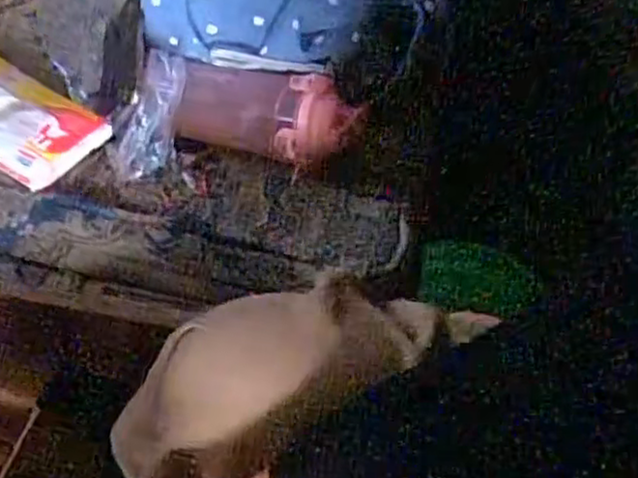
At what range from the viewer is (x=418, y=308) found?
1.518 ft

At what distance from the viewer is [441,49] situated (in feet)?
1.951

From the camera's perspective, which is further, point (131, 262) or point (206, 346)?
point (131, 262)

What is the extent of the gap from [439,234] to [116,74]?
347 millimetres

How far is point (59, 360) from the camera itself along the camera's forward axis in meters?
0.677

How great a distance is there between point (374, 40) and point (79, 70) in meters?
0.302

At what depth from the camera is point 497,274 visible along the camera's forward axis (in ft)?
1.925

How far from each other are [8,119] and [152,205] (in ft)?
0.458

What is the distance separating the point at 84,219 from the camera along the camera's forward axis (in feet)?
1.987

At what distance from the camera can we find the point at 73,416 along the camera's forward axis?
0.721 meters

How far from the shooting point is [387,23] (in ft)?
2.148

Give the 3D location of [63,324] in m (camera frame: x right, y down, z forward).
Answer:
(-0.233, 0.079, 0.639)

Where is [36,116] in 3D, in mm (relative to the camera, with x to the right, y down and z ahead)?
(-244, -106, 595)

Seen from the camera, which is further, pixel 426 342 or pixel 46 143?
pixel 46 143

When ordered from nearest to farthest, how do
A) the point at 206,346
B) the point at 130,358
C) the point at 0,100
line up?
the point at 206,346 < the point at 0,100 < the point at 130,358

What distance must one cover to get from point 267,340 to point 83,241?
10.47 inches

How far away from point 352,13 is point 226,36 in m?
0.118

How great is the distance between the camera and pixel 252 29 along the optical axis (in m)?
0.651

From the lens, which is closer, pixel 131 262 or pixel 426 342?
pixel 426 342

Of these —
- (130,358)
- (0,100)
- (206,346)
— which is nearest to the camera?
(206,346)

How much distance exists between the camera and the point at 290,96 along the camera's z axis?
2.020ft

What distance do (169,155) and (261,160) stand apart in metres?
0.085

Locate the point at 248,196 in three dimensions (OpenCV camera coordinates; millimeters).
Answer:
(-62, -37, 624)
